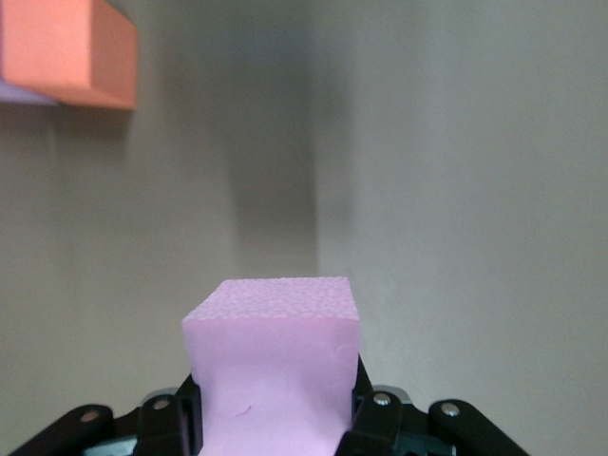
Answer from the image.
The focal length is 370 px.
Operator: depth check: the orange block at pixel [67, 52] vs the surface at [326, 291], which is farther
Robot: the orange block at pixel [67, 52]
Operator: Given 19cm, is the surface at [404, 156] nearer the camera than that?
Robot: no
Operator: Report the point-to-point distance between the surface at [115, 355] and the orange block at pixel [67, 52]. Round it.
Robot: 24cm
